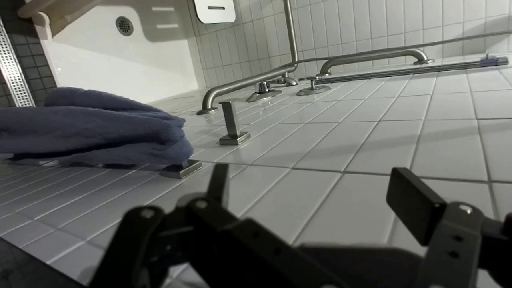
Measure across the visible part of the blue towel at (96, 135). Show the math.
Real size ≈ 15.5 cm
Edges: (96, 166), (97, 91)
Size in pixels = √((97 − 96)² + (166 − 91)²) = 75 px
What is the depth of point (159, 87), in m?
1.801
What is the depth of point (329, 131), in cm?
53.9
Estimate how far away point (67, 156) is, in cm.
59.2
